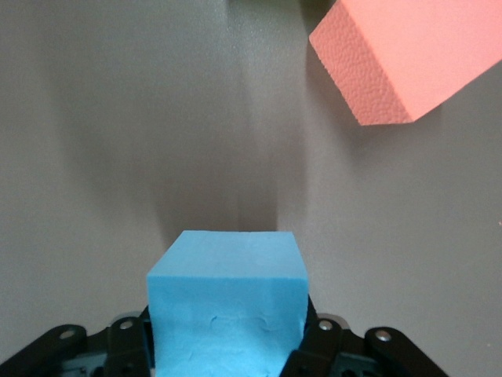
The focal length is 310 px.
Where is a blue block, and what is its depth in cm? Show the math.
Pixel: (229, 290)
Endpoints: (149, 303), (307, 303)
Apparent span = 307 − 149 = 158 px
Real span ≈ 5.7 cm
Distance = focal length × real span / apparent span = 310 × 5.7 / 158 = 11.2 cm
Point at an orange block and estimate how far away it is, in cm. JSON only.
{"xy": [398, 56], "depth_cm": 12.3}
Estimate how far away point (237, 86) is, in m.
0.18
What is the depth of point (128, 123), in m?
0.18
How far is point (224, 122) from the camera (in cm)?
18.2
